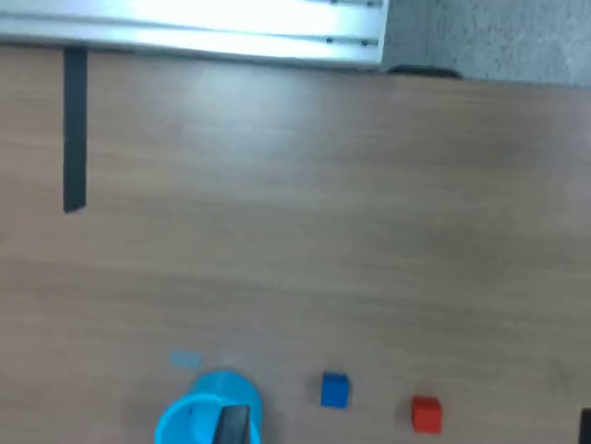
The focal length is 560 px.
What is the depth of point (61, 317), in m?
0.60
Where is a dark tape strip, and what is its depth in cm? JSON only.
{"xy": [75, 129], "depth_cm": 56.4}
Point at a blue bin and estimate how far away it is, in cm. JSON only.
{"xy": [190, 418], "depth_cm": 59.6}
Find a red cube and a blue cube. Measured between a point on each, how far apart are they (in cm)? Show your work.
Red cube: at (425, 413), depth ≈ 55.4 cm
Blue cube: at (335, 389), depth ≈ 55.8 cm
Offset in the image plane ≈ 8.9 cm
Depth offset = 55.8 − 55.4 = 0.4 cm
Distance = √(offset in the image plane² + depth offset²) = √(8.9² + 0.4²) = 8.9 cm
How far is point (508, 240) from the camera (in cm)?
54.6
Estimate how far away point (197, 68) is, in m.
0.54
